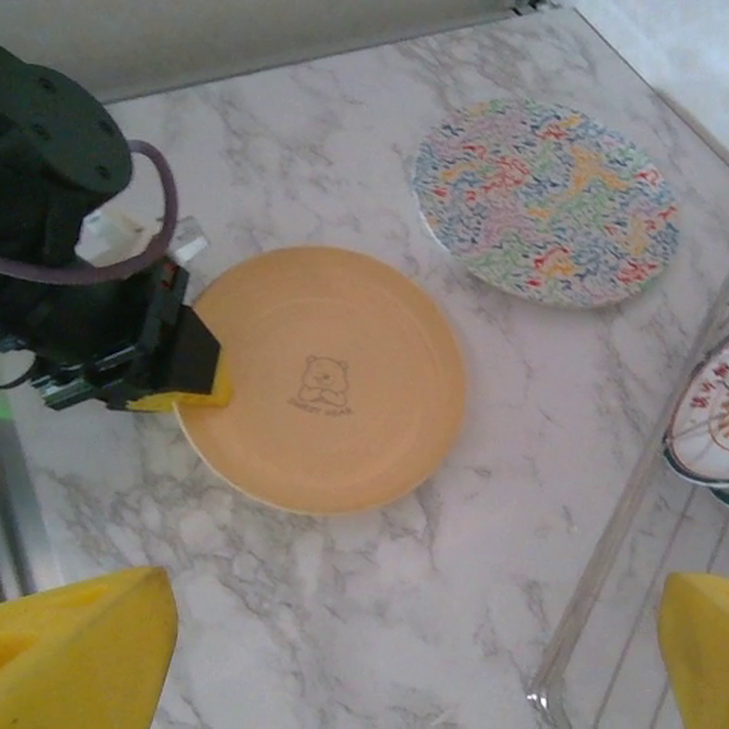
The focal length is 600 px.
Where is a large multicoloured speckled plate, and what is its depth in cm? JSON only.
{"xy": [541, 198], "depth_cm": 55.9}
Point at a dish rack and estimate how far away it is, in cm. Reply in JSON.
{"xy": [602, 676], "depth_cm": 37.9}
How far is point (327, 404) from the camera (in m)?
0.423
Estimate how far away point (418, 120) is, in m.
0.602
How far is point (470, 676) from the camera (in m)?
0.368
